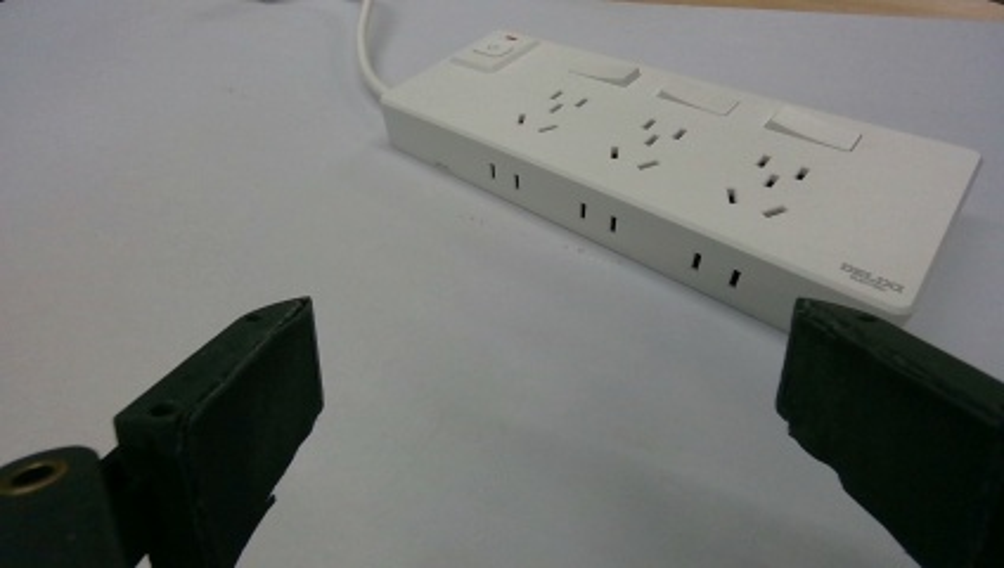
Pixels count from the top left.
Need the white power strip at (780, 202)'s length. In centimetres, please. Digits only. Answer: 20.7
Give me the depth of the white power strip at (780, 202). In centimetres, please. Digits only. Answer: 15.9
